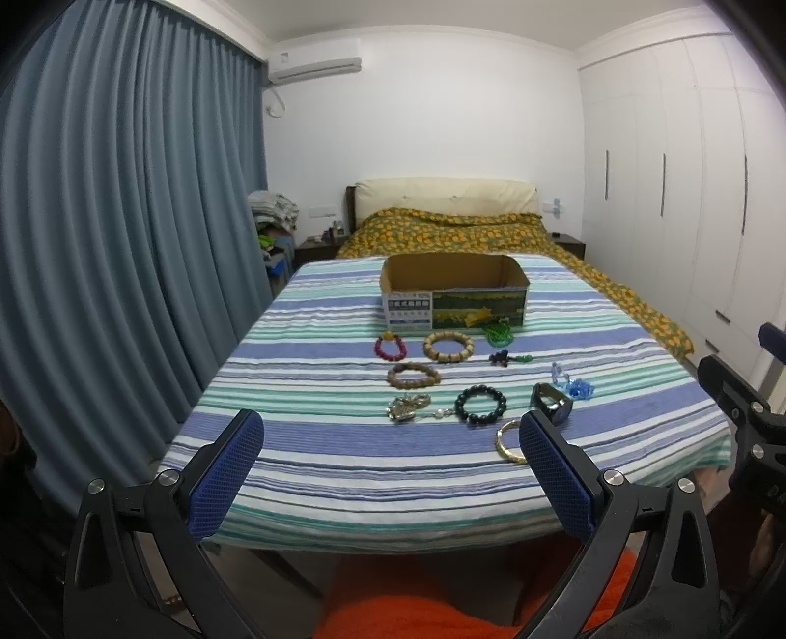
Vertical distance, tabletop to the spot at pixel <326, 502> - 0 inches
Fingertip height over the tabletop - 8 inches
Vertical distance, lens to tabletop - 11 inches
